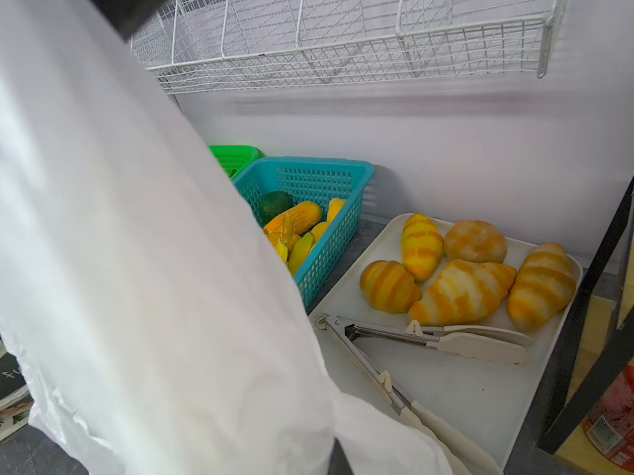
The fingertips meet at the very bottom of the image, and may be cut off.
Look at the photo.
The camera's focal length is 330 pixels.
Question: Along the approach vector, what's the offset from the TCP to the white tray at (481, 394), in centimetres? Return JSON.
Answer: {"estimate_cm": 19.9}

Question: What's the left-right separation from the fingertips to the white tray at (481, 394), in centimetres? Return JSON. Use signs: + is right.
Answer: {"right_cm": 20.2}

